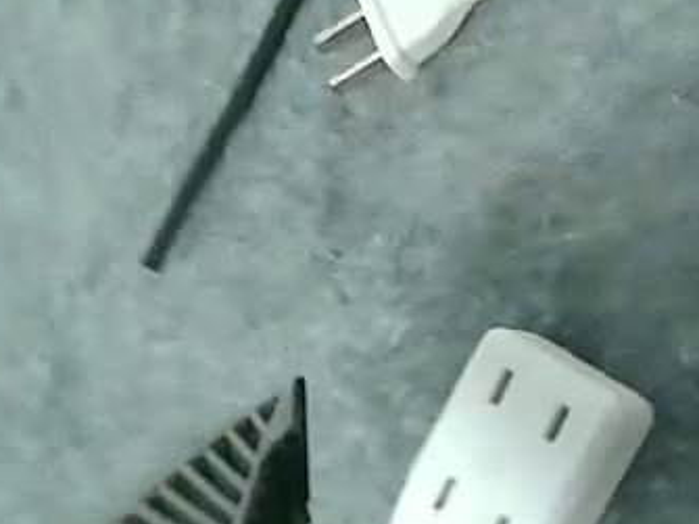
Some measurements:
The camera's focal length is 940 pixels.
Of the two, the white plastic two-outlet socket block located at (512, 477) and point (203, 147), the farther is point (203, 147).
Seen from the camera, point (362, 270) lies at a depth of 21.6 cm.
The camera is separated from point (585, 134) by 19.6 cm.
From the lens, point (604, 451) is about 15.9 cm away.
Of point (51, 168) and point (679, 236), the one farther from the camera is point (51, 168).
